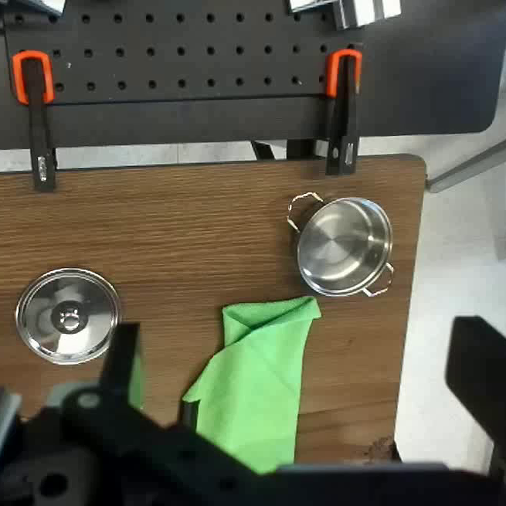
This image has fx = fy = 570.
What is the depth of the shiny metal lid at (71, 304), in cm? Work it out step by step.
True size ≈ 9.5 cm
Edge pixels: (48, 359), (86, 270)
Apparent size = sqrt((86 - 48)^2 + (359 - 270)^2) = 97 px
Depth = focal length * true size / apparent size = 570 * 9.5 / 97 = 55.8 cm
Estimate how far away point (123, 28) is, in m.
0.454
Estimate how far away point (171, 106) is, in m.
0.484
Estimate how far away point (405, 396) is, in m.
1.490
